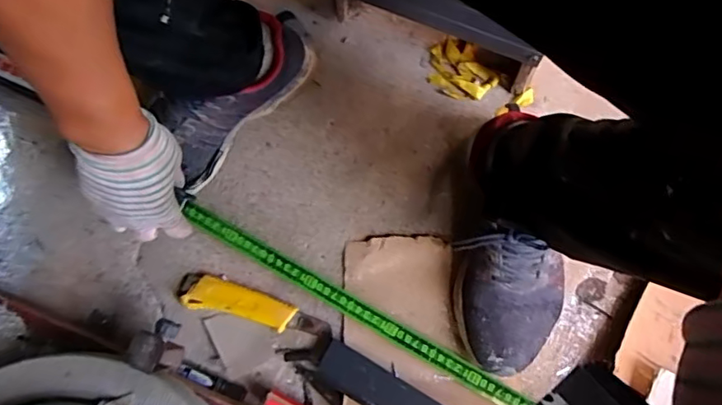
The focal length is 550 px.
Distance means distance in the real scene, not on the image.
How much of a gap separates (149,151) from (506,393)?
427mm

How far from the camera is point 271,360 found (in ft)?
1.994

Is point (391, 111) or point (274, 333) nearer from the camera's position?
point (274, 333)

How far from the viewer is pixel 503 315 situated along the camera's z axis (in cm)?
56.4

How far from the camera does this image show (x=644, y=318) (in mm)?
593

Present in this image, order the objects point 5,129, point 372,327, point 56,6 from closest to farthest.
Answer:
point 56,6
point 372,327
point 5,129

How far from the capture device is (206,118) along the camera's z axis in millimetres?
608

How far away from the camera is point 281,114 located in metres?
0.692

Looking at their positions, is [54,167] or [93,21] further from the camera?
[54,167]

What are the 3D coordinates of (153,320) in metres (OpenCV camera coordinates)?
(-0.237, 0.135, 0.634)

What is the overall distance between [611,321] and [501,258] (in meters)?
0.166

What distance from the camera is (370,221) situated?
652mm

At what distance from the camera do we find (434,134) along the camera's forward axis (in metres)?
0.680

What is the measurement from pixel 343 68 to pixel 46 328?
456 millimetres

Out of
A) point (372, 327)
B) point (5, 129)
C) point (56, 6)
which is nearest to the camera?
point (56, 6)

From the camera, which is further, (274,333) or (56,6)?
(274,333)

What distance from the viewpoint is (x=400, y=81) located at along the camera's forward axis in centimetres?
70.3

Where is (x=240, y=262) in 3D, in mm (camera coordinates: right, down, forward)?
(-141, 70, 647)

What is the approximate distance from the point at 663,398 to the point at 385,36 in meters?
0.518

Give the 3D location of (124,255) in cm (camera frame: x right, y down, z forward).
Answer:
(-27.7, 6.2, 65.0)

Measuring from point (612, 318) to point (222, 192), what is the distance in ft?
1.534

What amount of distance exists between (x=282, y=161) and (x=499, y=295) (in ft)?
0.993

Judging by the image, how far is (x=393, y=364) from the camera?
0.602 metres
